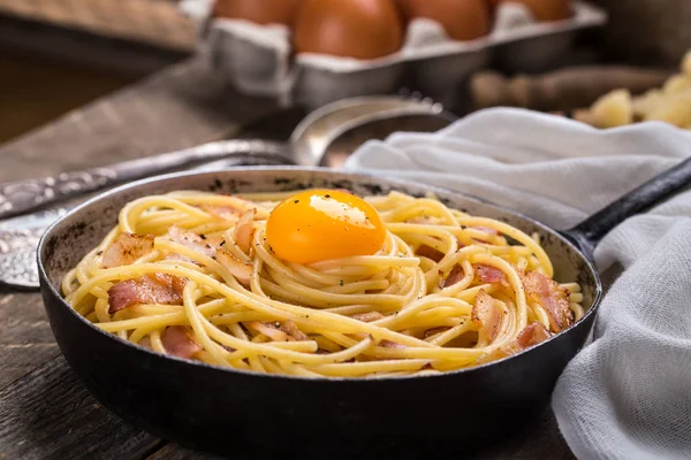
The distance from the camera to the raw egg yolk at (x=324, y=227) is 438 millimeters.
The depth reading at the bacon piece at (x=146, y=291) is 441 millimeters.
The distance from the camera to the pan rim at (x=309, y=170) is 522 millimeters.
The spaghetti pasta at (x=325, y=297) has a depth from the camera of 444 millimeters.
